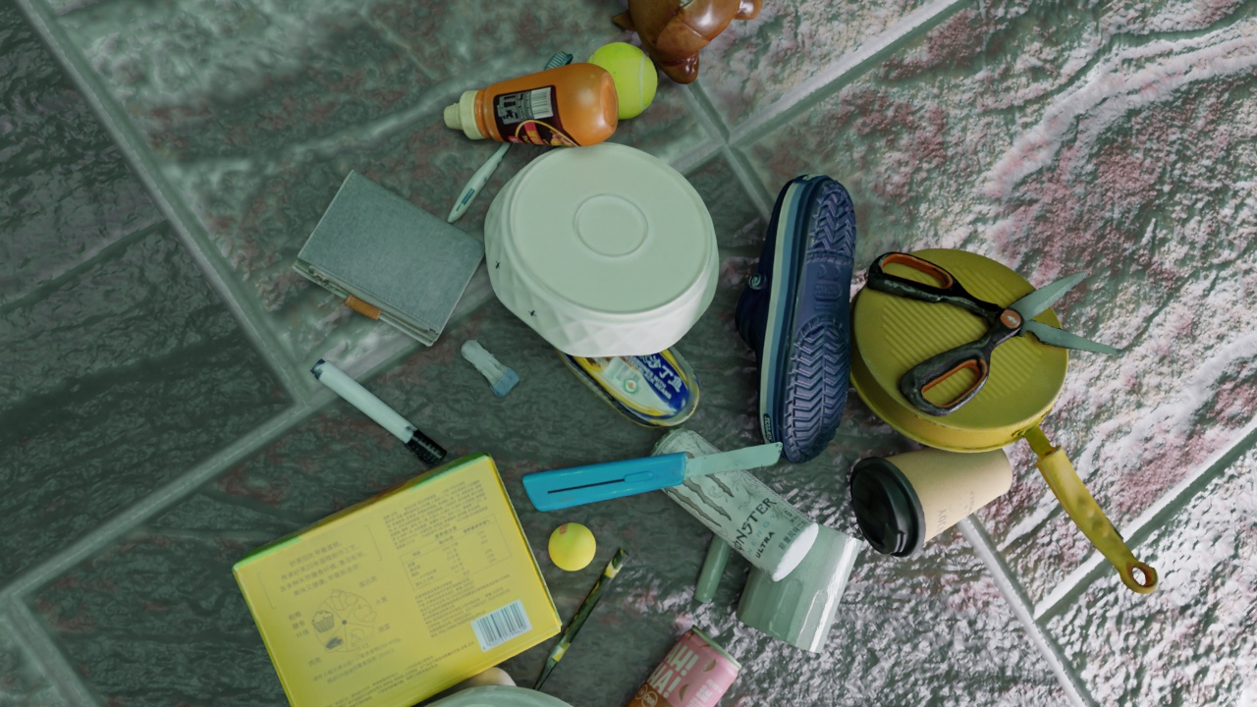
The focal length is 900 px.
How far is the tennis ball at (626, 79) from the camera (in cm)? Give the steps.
Edges: (605, 44), (642, 112)
True span across the view ~ 6.8 cm
Apparent span = sqrt((642 - 605)**2 + (112 - 44)**2) = 77 px
Distance from the camera = focal length * true span / apparent span = 900 * 6.8 / 77 = 79.5 cm
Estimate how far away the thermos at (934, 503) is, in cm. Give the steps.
Edges: (851, 503), (1012, 481)
True span across the view ~ 14.8 cm
Apparent span = sqrt((1012 - 851)**2 + (503 - 481)**2) = 162 px
Distance from the camera = focal length * true span / apparent span = 900 * 14.8 / 162 = 82.2 cm
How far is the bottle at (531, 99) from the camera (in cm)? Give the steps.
Edges: (442, 116), (618, 102)
True span across the view ~ 14.8 cm
Apparent span = sqrt((618 - 442)**2 + (116 - 102)**2) = 177 px
Distance from the camera = focal length * true span / apparent span = 900 * 14.8 / 177 = 75.3 cm
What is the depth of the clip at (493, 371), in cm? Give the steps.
Edges: (464, 342), (512, 389)
True span across the view ~ 5.7 cm
Apparent span = sqrt((512 - 464)**2 + (389 - 342)**2) = 67 px
Distance from the camera = focal length * true span / apparent span = 900 * 5.7 / 67 = 76.6 cm
